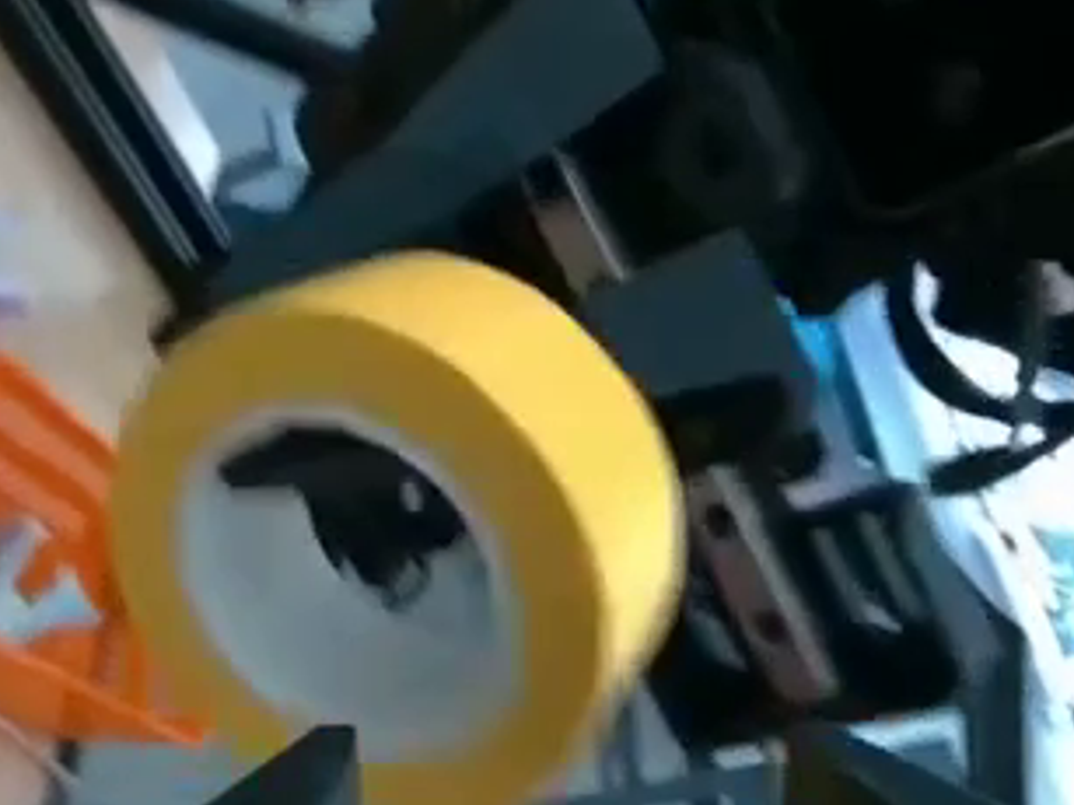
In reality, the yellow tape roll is 0.061 m wide.
